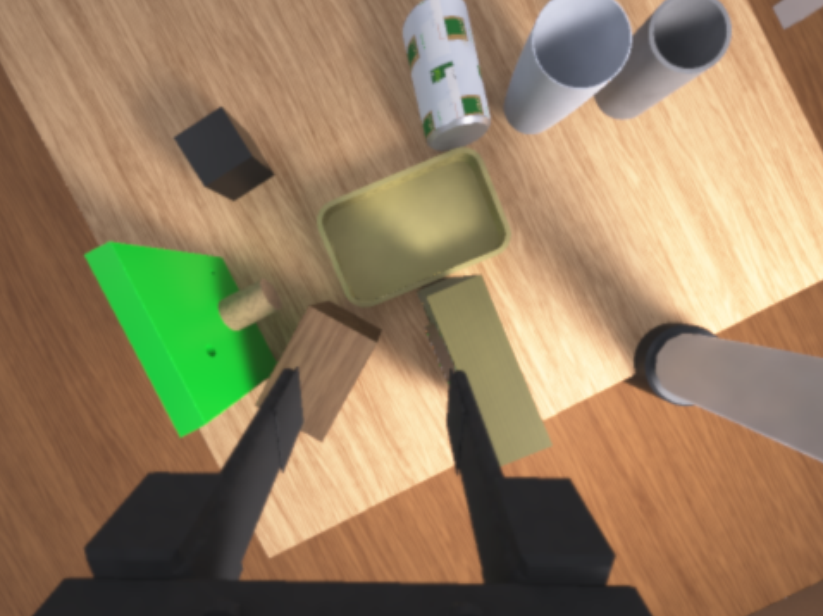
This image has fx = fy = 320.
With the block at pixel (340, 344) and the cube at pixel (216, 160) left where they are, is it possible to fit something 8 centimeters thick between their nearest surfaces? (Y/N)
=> Y
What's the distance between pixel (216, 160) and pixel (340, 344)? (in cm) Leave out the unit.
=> 22
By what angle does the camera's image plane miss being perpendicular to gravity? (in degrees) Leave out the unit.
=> 5
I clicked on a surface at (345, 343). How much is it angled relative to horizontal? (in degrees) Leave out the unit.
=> 0
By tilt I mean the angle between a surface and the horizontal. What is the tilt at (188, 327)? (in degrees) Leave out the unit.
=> 90
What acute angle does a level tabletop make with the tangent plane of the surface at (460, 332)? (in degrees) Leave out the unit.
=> 0
